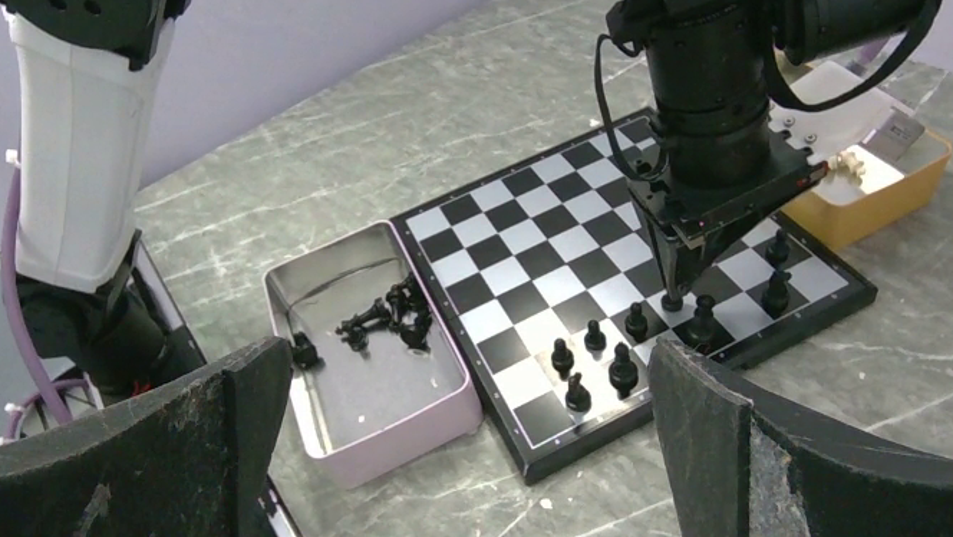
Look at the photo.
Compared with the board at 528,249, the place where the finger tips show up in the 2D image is lower.
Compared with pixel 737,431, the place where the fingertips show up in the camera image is higher.
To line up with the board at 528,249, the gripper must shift right.
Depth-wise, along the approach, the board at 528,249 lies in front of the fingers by 26.8 cm.
